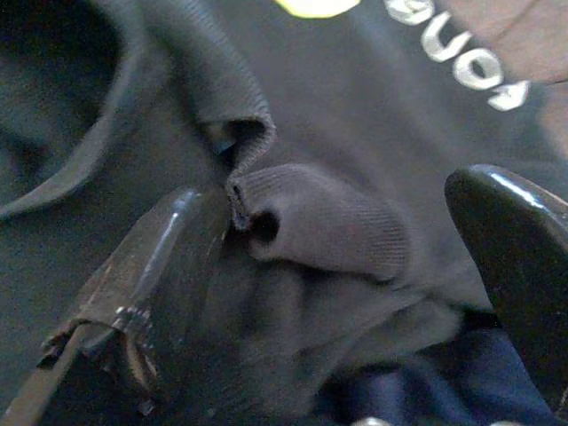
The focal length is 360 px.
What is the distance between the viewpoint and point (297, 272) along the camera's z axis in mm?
107

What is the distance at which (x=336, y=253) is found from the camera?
10.6cm

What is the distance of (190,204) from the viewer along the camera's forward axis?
7.5 centimetres

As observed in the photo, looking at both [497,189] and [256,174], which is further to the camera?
[256,174]

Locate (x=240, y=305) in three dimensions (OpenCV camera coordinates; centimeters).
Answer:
(-1.2, 2.7, 10.1)

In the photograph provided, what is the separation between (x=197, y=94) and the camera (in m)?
0.10

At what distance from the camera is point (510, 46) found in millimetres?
802

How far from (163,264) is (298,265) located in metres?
0.05

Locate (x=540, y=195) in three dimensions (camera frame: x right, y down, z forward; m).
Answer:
(0.050, -0.002, 0.070)

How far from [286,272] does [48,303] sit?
6.0 cm

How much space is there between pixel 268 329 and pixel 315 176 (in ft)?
0.15

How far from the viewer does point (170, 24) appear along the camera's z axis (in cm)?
9.5

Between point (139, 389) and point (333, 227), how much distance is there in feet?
0.21

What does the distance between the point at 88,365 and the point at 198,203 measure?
0.117 feet

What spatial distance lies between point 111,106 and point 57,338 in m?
0.05

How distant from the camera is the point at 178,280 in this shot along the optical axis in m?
0.07

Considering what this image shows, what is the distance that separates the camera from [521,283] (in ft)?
0.24

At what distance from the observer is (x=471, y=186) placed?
0.286ft

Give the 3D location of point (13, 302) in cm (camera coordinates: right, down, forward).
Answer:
(-6.7, 2.3, 8.9)

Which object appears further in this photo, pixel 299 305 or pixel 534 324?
pixel 299 305
